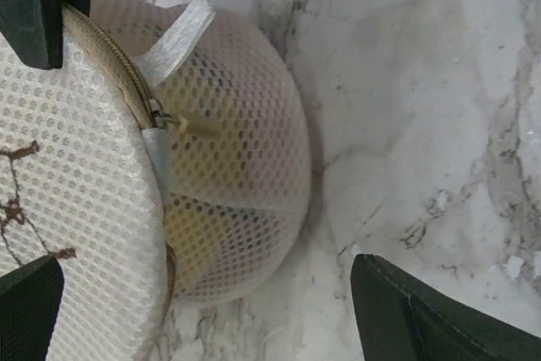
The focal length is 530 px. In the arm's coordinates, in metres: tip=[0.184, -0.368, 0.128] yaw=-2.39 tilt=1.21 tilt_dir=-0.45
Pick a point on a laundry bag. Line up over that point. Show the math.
Laundry bag: pixel (120, 162)
Going straight down, the gripper lands at: (393, 278)
Error right in the picture ≈ -0.022 m
Error up in the picture ≈ 0.032 m
Picture right, in the arm's axes = (cos(yaw), sin(yaw)) = (cos(-2.39), sin(-2.39)) = (-0.731, -0.683)
Picture up, in the arm's axes = (-sin(yaw), cos(yaw)) = (0.683, -0.731)
Move = error right * picture right + error up * picture up = -0.022 * (-0.731, -0.683) + 0.032 * (0.683, -0.731) = (0.038, -0.008) m
Target = tip + move = (0.184, -0.368) + (0.038, -0.008) = (0.222, -0.376) m
Distance to move = sqrt(0.038^2 + (-0.008)^2) = 0.039 m
Lined up to begin with (within 0.02 m)? 0.039 >= 0.02, so no
